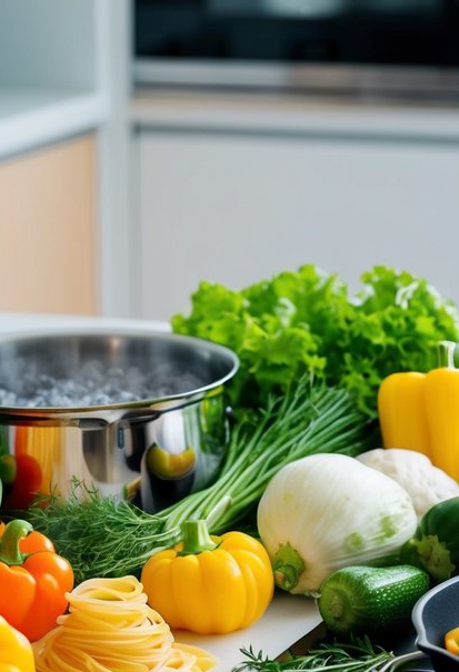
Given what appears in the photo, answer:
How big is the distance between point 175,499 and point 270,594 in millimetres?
164

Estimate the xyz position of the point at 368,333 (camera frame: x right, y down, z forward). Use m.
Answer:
(0.13, 0.00, 1.57)

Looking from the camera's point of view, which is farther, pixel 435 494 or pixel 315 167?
pixel 315 167

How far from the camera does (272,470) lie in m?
1.39

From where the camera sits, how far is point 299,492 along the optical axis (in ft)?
4.13

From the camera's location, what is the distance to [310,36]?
3716mm

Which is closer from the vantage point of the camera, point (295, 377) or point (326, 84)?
point (295, 377)

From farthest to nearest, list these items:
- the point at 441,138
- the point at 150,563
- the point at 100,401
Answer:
the point at 441,138
the point at 100,401
the point at 150,563

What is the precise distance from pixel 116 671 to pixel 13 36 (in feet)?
9.70

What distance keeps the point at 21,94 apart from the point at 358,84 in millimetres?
741

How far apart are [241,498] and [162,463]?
0.26 feet

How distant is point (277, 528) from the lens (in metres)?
1.26

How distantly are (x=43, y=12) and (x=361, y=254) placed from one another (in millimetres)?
913

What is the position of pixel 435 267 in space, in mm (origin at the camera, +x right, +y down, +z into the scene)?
(437, -146, 3563)

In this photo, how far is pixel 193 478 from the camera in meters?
1.35

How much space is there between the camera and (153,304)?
385cm

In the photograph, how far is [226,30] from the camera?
12.4ft

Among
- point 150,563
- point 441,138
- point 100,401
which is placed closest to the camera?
point 150,563

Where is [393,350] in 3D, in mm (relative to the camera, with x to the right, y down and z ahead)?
(155, 14, 1571)

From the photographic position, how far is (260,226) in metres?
3.68

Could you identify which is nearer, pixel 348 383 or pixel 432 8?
pixel 348 383

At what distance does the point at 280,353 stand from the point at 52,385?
21 cm

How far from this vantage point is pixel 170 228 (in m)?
3.76
